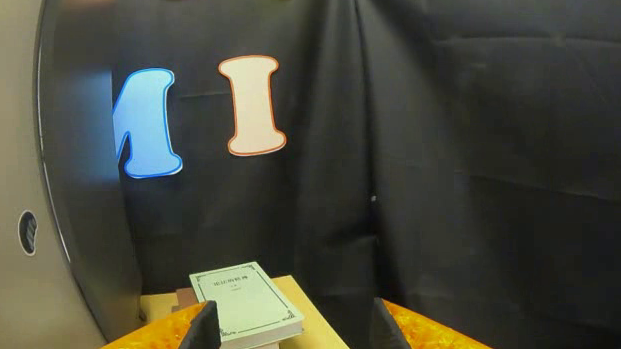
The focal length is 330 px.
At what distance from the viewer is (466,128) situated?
0.74m

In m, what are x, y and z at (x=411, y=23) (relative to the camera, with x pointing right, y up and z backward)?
(0.292, 0.485, -0.784)

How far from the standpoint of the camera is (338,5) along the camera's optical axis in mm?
883

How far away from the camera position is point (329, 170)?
947 mm

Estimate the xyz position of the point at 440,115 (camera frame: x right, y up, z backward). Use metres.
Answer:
(0.343, 0.175, -0.779)

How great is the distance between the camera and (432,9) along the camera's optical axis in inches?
29.04

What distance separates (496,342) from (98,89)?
1150 mm

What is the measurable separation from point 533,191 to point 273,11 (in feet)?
2.95

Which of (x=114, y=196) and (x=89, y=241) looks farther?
(x=114, y=196)

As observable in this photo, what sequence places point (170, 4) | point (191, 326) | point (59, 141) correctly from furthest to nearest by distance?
1. point (170, 4)
2. point (59, 141)
3. point (191, 326)

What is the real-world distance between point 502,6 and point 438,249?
0.77 metres

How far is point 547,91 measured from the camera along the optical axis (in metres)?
0.58

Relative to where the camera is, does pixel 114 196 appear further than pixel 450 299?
No

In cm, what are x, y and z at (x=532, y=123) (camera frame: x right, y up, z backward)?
(52.6, 13.6, -61.5)

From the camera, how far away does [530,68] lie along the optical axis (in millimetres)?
598

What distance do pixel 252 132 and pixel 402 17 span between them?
583 millimetres

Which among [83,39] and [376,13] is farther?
[376,13]

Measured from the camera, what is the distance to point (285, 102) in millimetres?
899

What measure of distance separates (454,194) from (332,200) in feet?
1.18

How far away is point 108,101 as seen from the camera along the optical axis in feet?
1.66

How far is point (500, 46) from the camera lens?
63.8cm

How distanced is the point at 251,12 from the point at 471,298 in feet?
3.64

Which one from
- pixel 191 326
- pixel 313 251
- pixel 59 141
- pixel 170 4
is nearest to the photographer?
pixel 191 326
